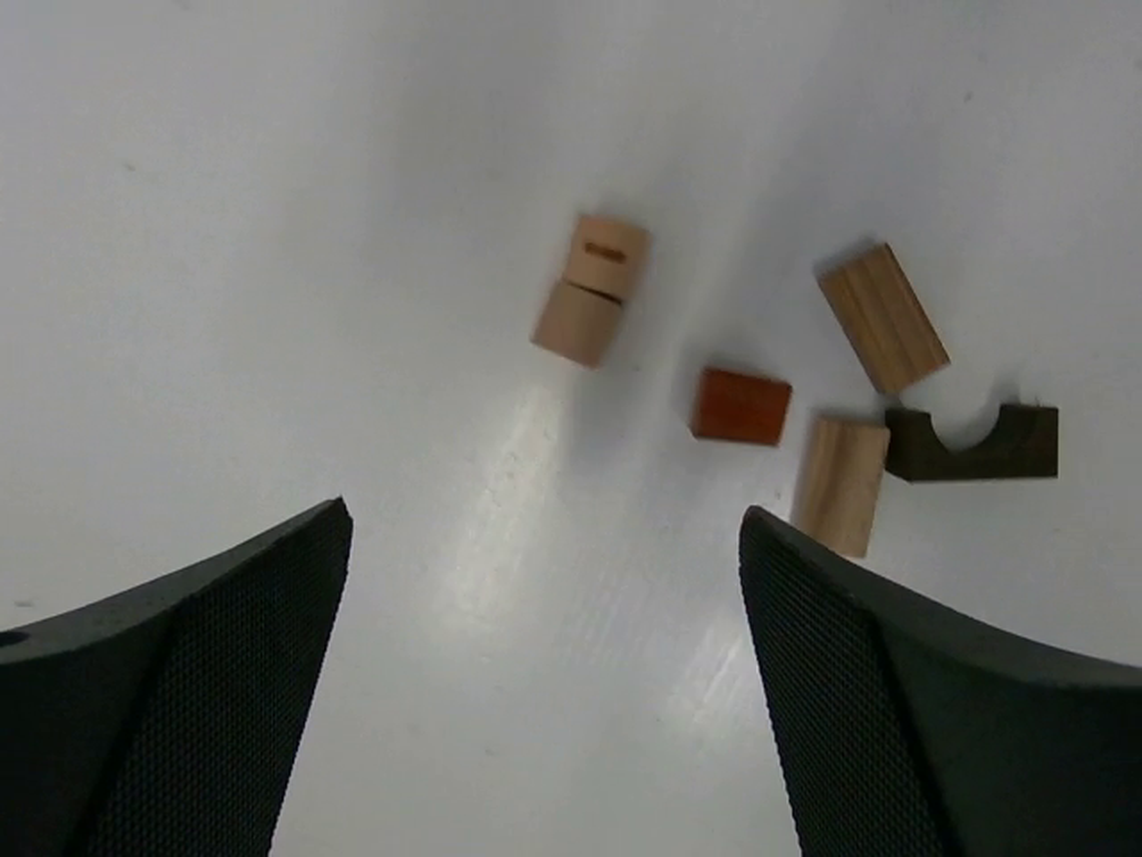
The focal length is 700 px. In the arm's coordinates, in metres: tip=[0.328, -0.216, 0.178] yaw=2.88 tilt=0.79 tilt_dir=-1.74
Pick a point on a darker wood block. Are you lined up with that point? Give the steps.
Darker wood block: at (739, 409)
Where the gripper would land if it went straight down: (593, 435)
Offset right in the picture ≈ 0.064 m
Offset up in the picture ≈ 0.014 m
Picture right, in the arm's axes = (cos(yaw), sin(yaw)) = (cos(2.88), sin(2.88)) = (-0.966, 0.259)
Picture up, in the arm's axes = (-sin(yaw), cos(yaw)) = (-0.259, -0.966)
Move = offset right × picture right + offset up × picture up = 0.064 × (-0.966, 0.259) + 0.014 × (-0.259, -0.966) = (-0.065, 0.003) m
Goal = tip + move = (0.328, -0.216) + (-0.065, 0.003) = (0.263, -0.213) m
Distance to move = √((-0.065)² + 0.003²) = 0.065 m
Lined up (within 0.02 m)? 0.065 ≥ 0.02, so no
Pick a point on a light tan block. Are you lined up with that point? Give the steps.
Light tan block: at (843, 474)
Where the gripper would land if it went straight down: (593, 435)
Offset right in the picture ≈ 0.107 m
Offset up in the picture ≈ -0.013 m
Picture right, in the arm's axes = (cos(yaw), sin(yaw)) = (cos(2.88), sin(2.88)) = (-0.966, 0.259)
Picture up, in the arm's axes = (-sin(yaw), cos(yaw)) = (-0.259, -0.966)
Move = offset right × picture right + offset up × picture up = 0.107 × (-0.966, 0.259) + (-0.013) × (-0.259, -0.966) = (-0.100, 0.040) m
Goal = tip + move = (0.328, -0.216) + (-0.100, 0.040) = (0.228, -0.176) m
Distance to move = √((-0.100)² + 0.040²) = 0.108 m
Lined up (within 0.02 m)? 0.108 ≥ 0.02, so no
